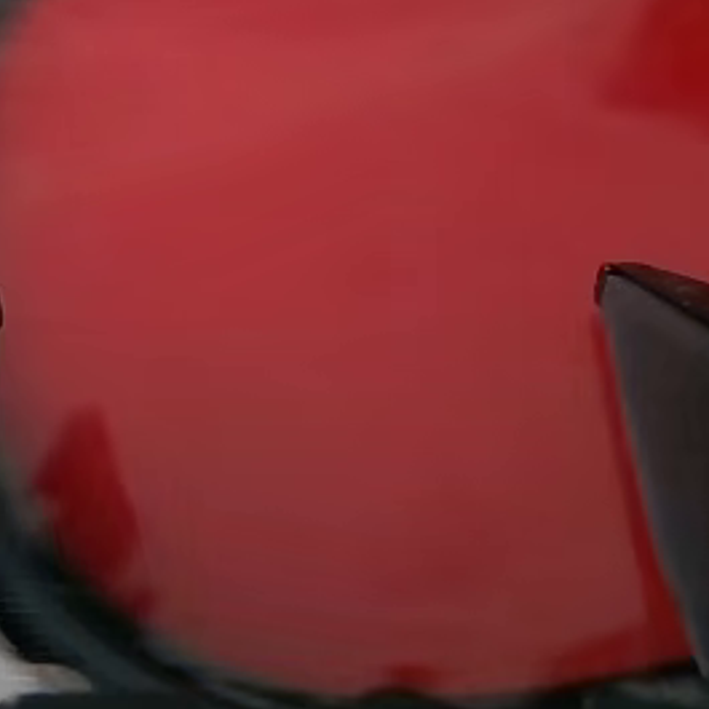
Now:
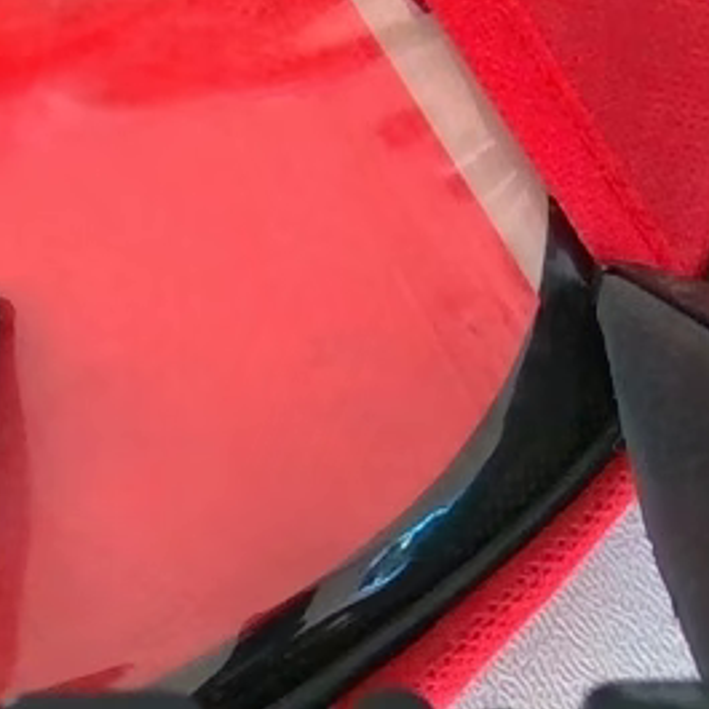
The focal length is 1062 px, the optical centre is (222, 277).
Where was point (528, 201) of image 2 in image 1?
out of view
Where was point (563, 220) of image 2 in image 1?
out of view
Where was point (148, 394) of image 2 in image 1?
out of view
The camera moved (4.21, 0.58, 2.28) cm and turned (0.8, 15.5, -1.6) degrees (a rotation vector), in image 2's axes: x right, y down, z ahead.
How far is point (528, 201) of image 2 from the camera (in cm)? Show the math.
Match in image 1: out of view, so can't triangulate
Estimated depth ≈ 13.4 cm
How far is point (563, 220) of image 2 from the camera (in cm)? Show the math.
Match in image 1: out of view, so can't triangulate
Estimated depth ≈ 13.3 cm
